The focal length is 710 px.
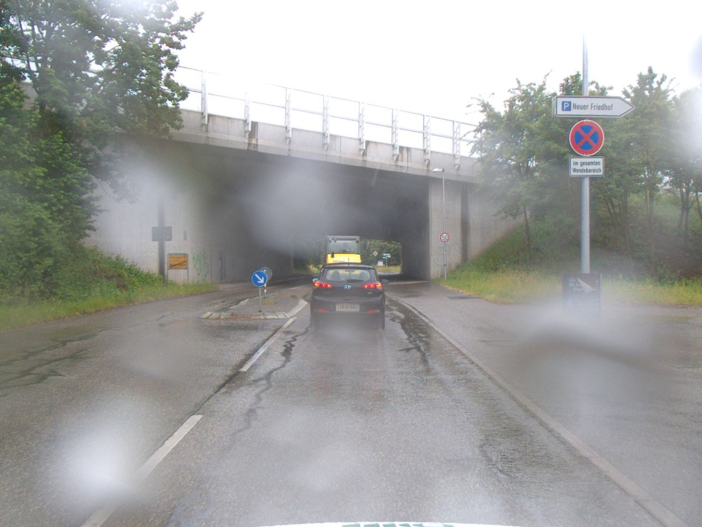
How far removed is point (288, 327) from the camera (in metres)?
19.3

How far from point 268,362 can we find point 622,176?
72.4 ft

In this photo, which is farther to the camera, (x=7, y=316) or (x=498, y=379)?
(x=7, y=316)

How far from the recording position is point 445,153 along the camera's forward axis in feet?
154

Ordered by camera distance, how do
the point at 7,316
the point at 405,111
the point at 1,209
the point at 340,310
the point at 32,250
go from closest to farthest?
the point at 340,310 → the point at 7,316 → the point at 1,209 → the point at 32,250 → the point at 405,111

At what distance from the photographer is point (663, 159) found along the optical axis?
1279 inches

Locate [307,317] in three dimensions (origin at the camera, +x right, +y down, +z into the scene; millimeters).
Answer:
(-1168, 1406, 19294)

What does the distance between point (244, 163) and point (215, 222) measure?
627cm

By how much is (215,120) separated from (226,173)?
23.1 ft

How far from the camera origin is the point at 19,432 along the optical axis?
20.6 feet

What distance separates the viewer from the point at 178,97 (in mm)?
27338

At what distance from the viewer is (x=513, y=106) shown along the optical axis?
1254cm

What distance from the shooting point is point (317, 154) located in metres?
41.9

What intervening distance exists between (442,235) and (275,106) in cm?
1195

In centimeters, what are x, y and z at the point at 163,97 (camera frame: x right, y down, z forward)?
(-728, -616, 2771)

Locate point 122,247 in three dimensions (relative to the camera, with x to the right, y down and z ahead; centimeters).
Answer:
(-1176, -77, 3666)

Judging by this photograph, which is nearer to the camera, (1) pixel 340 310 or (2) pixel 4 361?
(2) pixel 4 361

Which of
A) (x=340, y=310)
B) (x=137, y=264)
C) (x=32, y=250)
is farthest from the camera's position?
(x=137, y=264)

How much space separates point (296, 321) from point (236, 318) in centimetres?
158

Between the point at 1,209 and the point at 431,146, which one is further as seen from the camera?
the point at 431,146

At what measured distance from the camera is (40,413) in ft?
23.6

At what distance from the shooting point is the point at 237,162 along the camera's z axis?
136 feet

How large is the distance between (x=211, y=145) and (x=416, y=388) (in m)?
31.9
